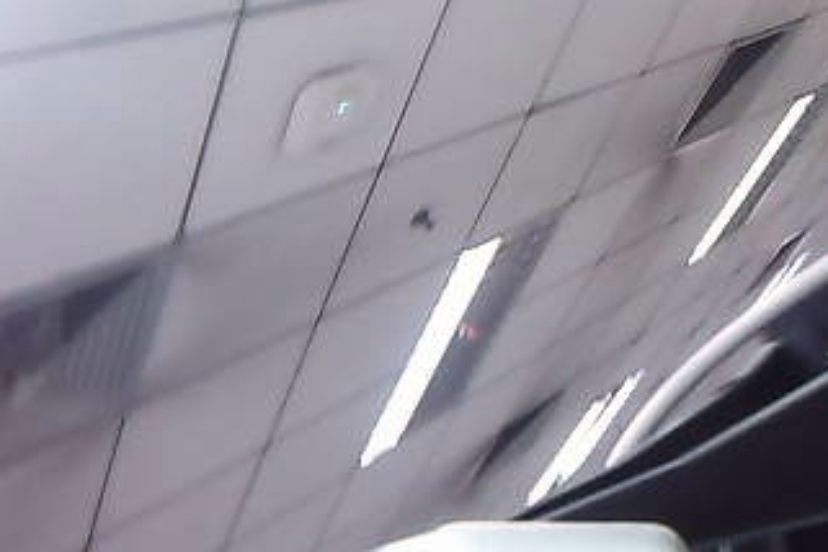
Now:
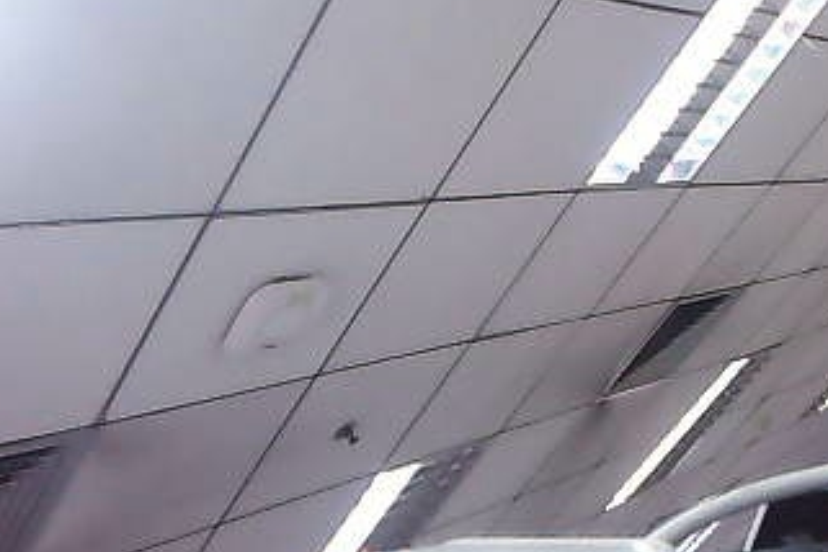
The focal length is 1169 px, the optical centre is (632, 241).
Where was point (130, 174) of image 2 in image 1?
out of view
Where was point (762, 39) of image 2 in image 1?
out of view
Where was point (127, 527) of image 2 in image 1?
[231, 334]
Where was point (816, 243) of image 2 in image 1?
out of view
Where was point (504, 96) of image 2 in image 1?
out of view
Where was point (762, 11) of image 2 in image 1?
out of view
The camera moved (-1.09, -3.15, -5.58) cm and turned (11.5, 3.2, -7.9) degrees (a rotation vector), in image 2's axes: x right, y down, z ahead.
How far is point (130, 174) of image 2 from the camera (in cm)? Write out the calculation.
Match in image 1: out of view, so can't triangulate
Depth by eye ≈ 196.3 cm
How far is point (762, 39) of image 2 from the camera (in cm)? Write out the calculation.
Match in image 1: out of view, so can't triangulate
Depth by eye ≈ 317.7 cm
